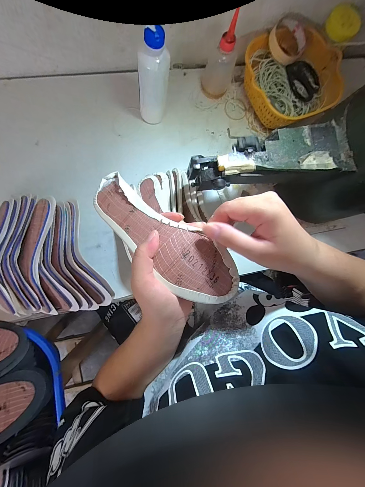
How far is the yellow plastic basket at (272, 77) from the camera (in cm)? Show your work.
Edge pixels: (288, 15), (287, 126)
Actual size ≈ 26.0 cm
Apparent size = √((288 - 287)² + (126 - 15)²) = 111 px
Focal length ≈ 200 px
Distance = focal length · actual size / apparent size = 200 · 26.0 / 111 = 46.8 cm
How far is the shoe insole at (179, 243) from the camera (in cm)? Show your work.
Edge pixels: (97, 190), (233, 297)
Actual size ≈ 20.6 cm
Apparent size = √((233 - 97)² + (297 - 190)²) = 173 px
Distance = focal length · actual size / apparent size = 200 · 20.6 / 173 = 23.8 cm
